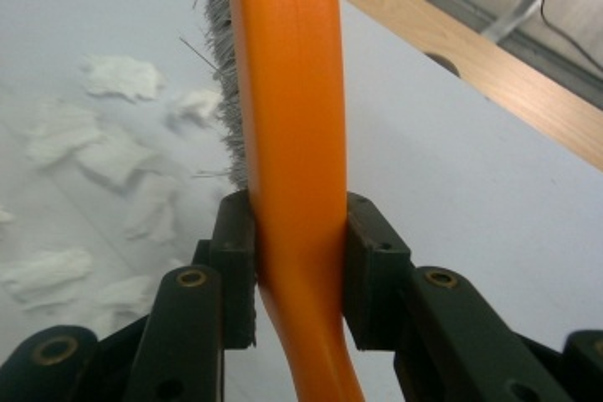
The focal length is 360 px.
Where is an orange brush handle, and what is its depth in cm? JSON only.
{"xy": [287, 29], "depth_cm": 7.7}
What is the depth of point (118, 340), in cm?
6.7
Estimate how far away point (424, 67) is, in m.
0.308
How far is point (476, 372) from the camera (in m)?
0.049
